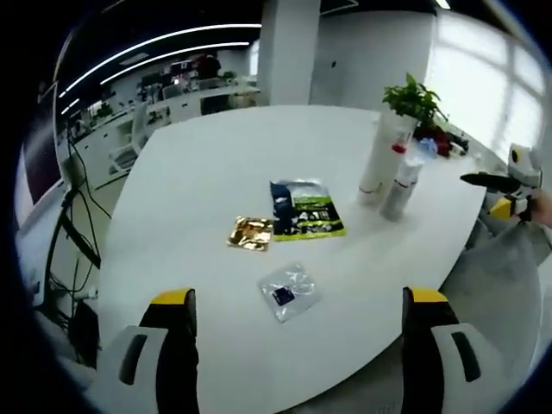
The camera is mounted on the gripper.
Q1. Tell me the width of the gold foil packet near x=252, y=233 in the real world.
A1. 6.3 cm or so.

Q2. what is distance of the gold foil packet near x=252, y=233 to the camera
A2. It's 28.1 cm away.

